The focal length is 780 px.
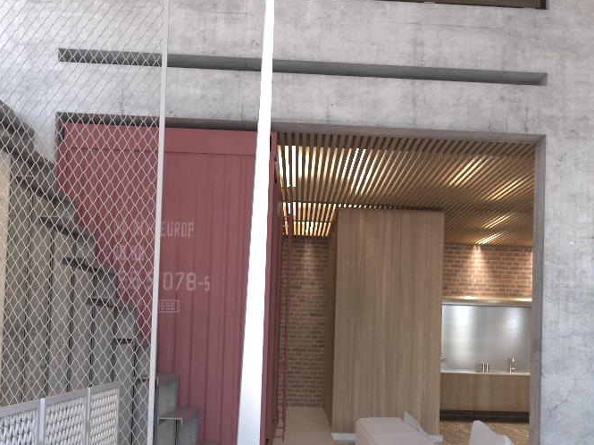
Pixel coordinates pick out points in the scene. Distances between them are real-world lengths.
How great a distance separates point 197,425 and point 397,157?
3.48 meters

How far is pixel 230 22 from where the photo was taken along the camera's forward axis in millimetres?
7193

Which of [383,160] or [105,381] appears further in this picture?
[383,160]

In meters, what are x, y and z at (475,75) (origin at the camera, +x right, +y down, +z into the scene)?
(1.64, -1.34, 7.29)

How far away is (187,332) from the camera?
22.7ft

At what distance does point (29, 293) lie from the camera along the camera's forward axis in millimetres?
6837

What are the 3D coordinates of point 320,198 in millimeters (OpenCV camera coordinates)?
(332, -323, 11131)

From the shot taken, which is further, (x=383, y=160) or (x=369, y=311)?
(x=369, y=311)

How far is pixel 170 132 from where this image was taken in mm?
7145

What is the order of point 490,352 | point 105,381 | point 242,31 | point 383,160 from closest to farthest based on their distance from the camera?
point 105,381
point 242,31
point 383,160
point 490,352

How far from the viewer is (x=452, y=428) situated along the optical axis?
1219cm

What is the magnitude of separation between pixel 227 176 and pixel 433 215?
455 cm

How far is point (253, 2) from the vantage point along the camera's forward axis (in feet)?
23.7

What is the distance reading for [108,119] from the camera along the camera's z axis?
7226mm

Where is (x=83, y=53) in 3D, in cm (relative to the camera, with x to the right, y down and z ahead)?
(-187, -147, 725)

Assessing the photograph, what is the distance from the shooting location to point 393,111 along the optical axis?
7.07 meters

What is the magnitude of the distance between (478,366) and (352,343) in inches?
174

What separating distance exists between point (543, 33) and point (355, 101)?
5.98 ft

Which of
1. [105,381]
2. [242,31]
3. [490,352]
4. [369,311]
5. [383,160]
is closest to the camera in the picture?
[105,381]

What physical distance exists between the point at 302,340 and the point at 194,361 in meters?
7.83

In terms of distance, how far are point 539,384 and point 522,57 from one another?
9.64ft

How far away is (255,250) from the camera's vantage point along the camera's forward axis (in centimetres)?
304

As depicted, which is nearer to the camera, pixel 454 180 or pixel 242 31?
pixel 242 31
